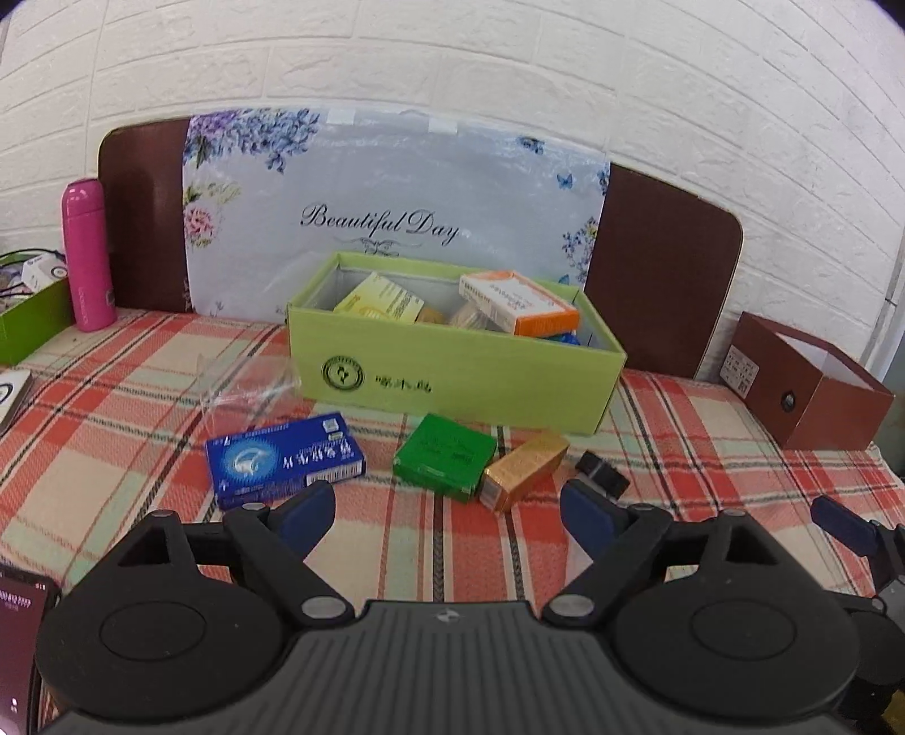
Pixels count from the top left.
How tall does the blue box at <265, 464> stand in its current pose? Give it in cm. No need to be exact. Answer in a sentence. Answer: It's 2 cm tall.
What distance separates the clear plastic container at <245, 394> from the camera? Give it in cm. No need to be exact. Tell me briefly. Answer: Maybe 34 cm.
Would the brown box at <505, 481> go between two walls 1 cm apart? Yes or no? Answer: no
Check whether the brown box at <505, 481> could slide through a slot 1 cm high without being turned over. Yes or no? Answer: no
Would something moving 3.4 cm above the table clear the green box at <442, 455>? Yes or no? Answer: yes
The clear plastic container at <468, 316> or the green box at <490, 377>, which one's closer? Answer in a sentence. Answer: The green box is closest.
